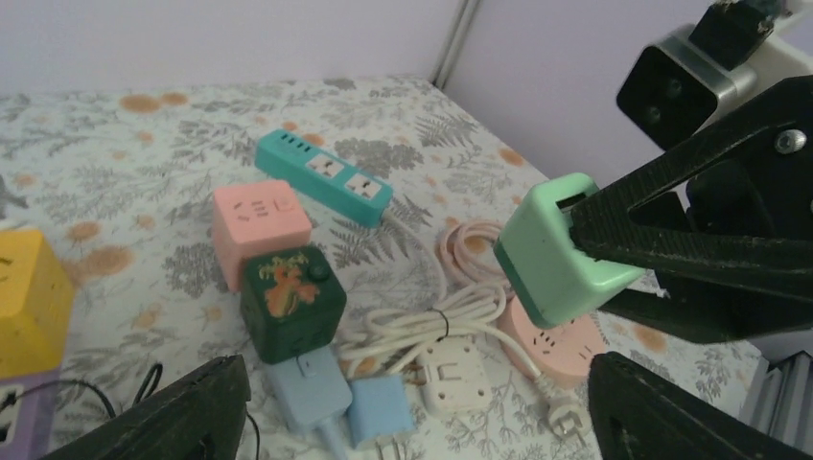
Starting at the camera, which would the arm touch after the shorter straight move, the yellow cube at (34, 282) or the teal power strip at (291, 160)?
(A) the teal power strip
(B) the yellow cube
(B) the yellow cube
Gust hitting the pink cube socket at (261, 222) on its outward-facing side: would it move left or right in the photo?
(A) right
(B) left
(A) right
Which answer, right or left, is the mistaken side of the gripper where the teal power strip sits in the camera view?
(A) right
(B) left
(A) right
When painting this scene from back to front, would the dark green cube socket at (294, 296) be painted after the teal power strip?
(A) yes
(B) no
(A) yes
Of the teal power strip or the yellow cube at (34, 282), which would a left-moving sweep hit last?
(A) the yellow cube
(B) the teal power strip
(A) the yellow cube
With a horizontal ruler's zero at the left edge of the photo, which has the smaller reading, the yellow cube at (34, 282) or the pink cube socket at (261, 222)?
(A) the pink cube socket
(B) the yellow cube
(B) the yellow cube
